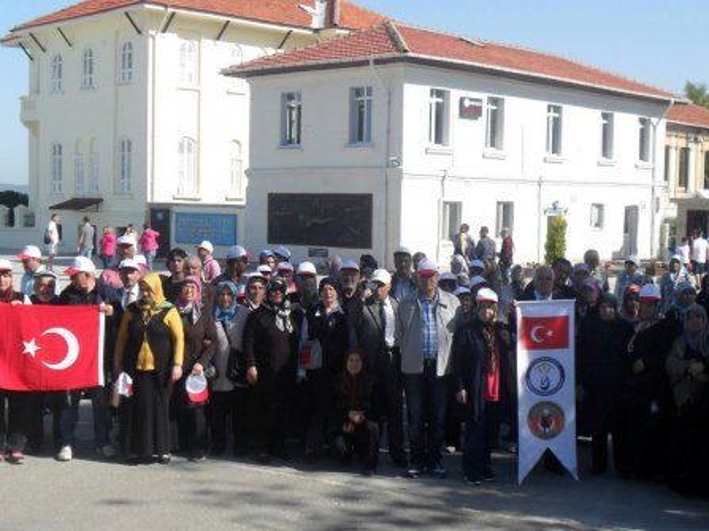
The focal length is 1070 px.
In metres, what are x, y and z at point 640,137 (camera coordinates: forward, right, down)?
(42.84, 11.40, -5.13)

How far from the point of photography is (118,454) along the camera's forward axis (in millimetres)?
9887

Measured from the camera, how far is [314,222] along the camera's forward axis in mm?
35018

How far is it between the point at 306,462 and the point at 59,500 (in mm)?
2457

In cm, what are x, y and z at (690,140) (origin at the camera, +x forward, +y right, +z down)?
(5290, 1657, -618)

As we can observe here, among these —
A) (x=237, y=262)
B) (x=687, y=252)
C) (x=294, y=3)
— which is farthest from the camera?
(x=294, y=3)

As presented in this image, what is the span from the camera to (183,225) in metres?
38.9

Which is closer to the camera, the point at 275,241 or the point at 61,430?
the point at 61,430

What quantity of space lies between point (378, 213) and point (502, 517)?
83.5ft

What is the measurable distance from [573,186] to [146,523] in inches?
1321

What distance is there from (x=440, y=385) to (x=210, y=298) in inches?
101

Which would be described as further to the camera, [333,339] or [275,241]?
[275,241]

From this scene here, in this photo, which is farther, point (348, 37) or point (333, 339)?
point (348, 37)

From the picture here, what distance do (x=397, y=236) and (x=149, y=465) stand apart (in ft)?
77.6

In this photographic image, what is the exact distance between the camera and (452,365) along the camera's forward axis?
943 centimetres

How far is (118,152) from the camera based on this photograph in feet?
139

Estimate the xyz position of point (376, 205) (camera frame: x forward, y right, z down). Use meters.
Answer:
(33.45, 0.69, -1.89)

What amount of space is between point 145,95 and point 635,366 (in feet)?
112

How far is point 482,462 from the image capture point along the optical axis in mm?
9359

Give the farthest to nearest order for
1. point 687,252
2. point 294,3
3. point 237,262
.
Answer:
point 294,3
point 687,252
point 237,262

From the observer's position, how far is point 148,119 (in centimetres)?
4103

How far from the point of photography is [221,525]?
782 cm

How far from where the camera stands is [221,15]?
137ft
